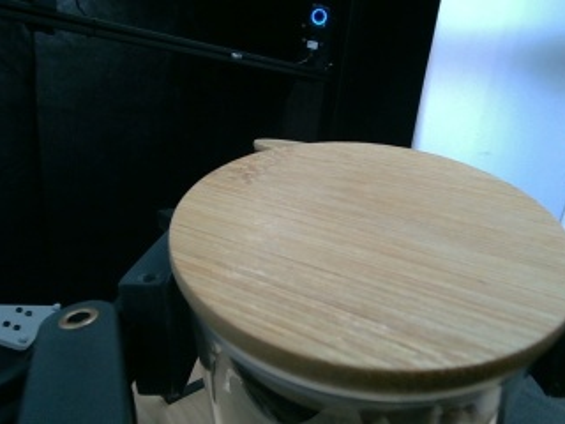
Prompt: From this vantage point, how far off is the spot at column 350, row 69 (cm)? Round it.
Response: 158

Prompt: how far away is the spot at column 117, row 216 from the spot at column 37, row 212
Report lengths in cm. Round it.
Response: 21

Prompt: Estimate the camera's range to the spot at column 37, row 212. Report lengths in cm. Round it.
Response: 112

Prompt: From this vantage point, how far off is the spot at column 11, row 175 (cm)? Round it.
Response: 105

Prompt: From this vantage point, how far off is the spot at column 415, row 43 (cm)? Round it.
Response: 150

